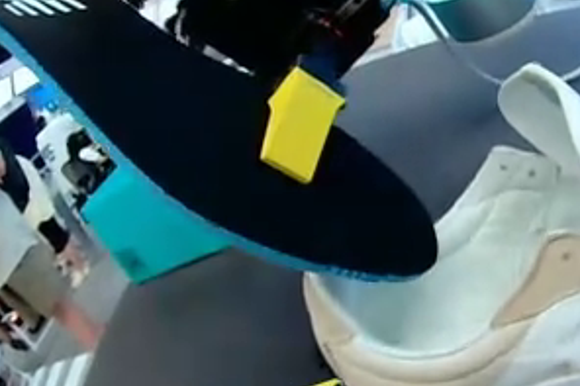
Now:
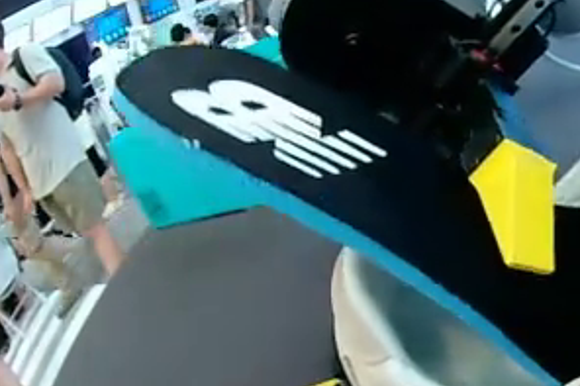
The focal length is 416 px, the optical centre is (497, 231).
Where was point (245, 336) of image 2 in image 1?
[239, 360]
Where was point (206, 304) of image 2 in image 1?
[199, 341]
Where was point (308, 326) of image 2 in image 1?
[293, 340]
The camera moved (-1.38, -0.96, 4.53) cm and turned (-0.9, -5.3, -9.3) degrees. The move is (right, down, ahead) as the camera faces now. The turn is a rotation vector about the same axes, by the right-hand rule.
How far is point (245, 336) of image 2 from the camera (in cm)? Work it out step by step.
Match in image 1: (239, 360)
Lens distortion: too large to triangulate
Estimated depth: about 26.7 cm
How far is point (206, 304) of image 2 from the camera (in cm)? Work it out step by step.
Match in image 1: (199, 341)
Lens distortion: too large to triangulate
Estimated depth: about 29.7 cm
